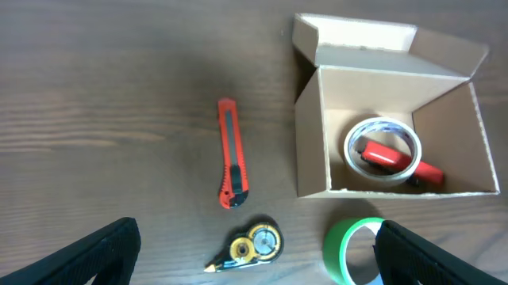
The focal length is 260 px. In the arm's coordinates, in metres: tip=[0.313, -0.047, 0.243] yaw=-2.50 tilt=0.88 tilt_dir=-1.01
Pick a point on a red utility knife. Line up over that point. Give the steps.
Red utility knife: at (233, 193)
Spot straight below the gripper: (235, 249)
Offset right in the image: about -0.005 m
Offset up in the image: about 0.066 m
Image right, in the arm's axes = (cos(yaw), sin(yaw)) = (cos(-2.50), sin(-2.50)) = (-0.801, -0.598)
Image up, in the arm's axes = (-sin(yaw), cos(yaw)) = (0.598, -0.801)
Move = offset right * image right + offset up * image up = -0.005 * (-0.801, -0.598) + 0.066 * (0.598, -0.801) = (0.043, -0.050) m
Target = tip + move = (0.313, -0.047) + (0.043, -0.050) = (0.356, -0.097) m
Distance to move = sqrt(0.043^2 + (-0.050)^2) = 0.066 m
Lined up already (within 0.02 m)? 0.066 >= 0.02, so no
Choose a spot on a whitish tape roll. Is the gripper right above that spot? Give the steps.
Whitish tape roll: at (379, 123)
Spot straight below the gripper: (235, 249)
Offset right in the image: about 0.195 m
Offset up in the image: about 0.165 m
Image right, in the arm's axes = (cos(yaw), sin(yaw)) = (cos(-2.50), sin(-2.50)) = (-0.801, -0.598)
Image up, in the arm's axes = (-sin(yaw), cos(yaw)) = (0.598, -0.801)
Move = offset right * image right + offset up * image up = 0.195 * (-0.801, -0.598) + 0.165 * (0.598, -0.801) = (-0.058, -0.249) m
Target = tip + move = (0.313, -0.047) + (-0.058, -0.249) = (0.255, -0.296) m
Distance to move = sqrt((-0.058)^2 + (-0.249)^2) = 0.256 m
Lined up (within 0.02 m)? 0.256 >= 0.02, so no
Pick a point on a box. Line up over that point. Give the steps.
Box: at (395, 68)
Spot straight below the gripper: (235, 249)
Offset right in the image: about 0.184 m
Offset up in the image: about 0.207 m
Image right, in the arm's axes = (cos(yaw), sin(yaw)) = (cos(-2.50), sin(-2.50)) = (-0.801, -0.598)
Image up, in the arm's axes = (-sin(yaw), cos(yaw)) = (0.598, -0.801)
Move = offset right * image right + offset up * image up = 0.184 * (-0.801, -0.598) + 0.207 * (0.598, -0.801) = (-0.024, -0.276) m
Target = tip + move = (0.313, -0.047) + (-0.024, -0.276) = (0.289, -0.323) m
Distance to move = sqrt((-0.024)^2 + (-0.276)^2) = 0.277 m
Lined up already (within 0.02 m)? 0.277 >= 0.02, so no
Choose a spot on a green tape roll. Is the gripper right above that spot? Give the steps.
Green tape roll: at (339, 234)
Spot straight below the gripper: (235, 249)
Offset right in the image: about 0.125 m
Offset up in the image: about 0.017 m
Image right, in the arm's axes = (cos(yaw), sin(yaw)) = (cos(-2.50), sin(-2.50)) = (-0.801, -0.598)
Image up, in the arm's axes = (-sin(yaw), cos(yaw)) = (0.598, -0.801)
Move = offset right * image right + offset up * image up = 0.125 * (-0.801, -0.598) + 0.017 * (0.598, -0.801) = (-0.090, -0.088) m
Target = tip + move = (0.313, -0.047) + (-0.090, -0.088) = (0.223, -0.135) m
Distance to move = sqrt((-0.090)^2 + (-0.088)^2) = 0.126 m
Lined up (within 0.02 m)? 0.126 >= 0.02, so no
